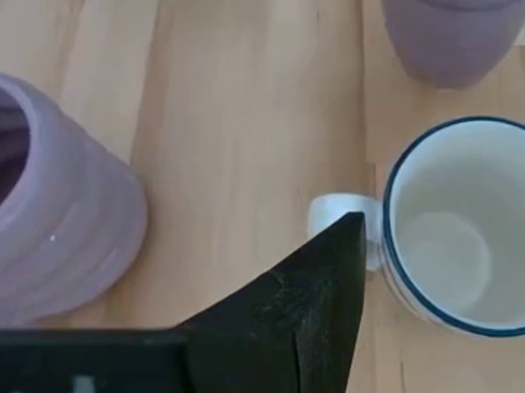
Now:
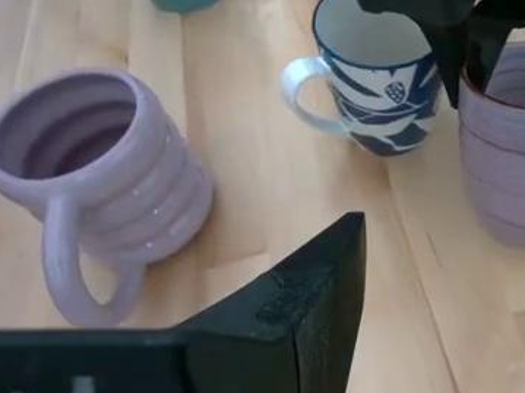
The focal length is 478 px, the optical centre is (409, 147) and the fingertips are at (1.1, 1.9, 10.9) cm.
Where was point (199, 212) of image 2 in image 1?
[130, 246]
